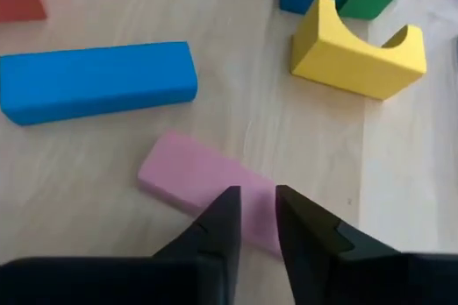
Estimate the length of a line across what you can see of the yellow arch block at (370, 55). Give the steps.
True span ≈ 6.7 cm
Edge pixels: (295, 30), (423, 73)
Span in the image = √((423 - 295)² + (73 - 30)²) = 135 px
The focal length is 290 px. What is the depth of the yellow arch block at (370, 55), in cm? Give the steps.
Distance from the camera = focal length × true span / span in the image = 290 × 6.7 / 135 = 14.4 cm
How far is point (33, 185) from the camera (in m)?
0.108
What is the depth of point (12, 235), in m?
0.101
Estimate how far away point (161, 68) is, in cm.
12.1
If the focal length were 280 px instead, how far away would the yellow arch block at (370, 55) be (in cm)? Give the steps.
Distance from the camera = focal length × true span / span in the image = 280 × 6.7 / 135 = 13.9 cm
